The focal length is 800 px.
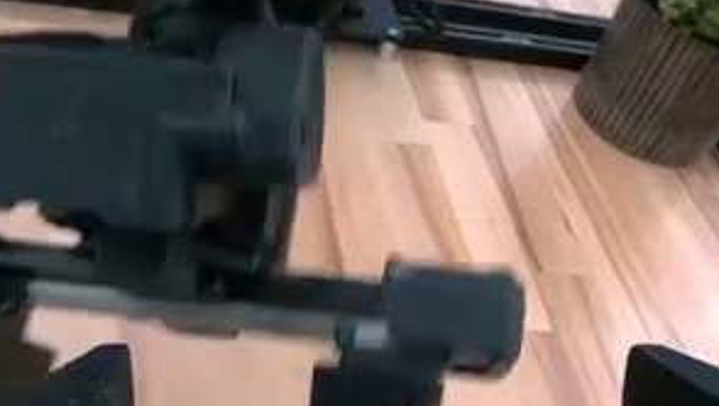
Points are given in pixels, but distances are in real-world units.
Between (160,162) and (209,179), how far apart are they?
0.012 m

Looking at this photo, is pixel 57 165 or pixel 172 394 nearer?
pixel 57 165

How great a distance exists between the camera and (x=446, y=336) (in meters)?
0.180

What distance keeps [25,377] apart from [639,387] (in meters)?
0.180

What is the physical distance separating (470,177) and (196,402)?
29.3 cm

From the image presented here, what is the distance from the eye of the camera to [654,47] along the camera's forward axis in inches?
25.27

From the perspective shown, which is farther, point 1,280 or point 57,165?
point 1,280

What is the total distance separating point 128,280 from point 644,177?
56.7 centimetres

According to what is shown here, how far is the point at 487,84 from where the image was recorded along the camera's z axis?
719 mm

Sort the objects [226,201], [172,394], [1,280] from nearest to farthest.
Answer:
1. [226,201]
2. [1,280]
3. [172,394]

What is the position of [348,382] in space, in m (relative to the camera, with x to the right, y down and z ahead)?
(-0.003, 0.042, 0.184)

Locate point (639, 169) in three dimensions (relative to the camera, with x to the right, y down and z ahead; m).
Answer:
(0.237, -0.027, 0.687)

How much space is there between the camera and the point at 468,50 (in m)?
0.743

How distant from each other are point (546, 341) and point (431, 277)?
13.85 inches

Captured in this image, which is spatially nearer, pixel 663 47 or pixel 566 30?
pixel 663 47

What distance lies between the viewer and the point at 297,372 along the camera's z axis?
1.452 ft

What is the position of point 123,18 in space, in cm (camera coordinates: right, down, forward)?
(-19.4, -15.1, 64.7)

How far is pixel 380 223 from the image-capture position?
1.806 ft

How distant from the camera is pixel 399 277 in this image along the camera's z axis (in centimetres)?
18.5

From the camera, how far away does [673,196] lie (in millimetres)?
671

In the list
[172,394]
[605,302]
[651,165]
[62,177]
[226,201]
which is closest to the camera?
[62,177]

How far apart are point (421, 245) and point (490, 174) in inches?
4.37

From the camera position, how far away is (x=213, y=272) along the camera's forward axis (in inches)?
8.10
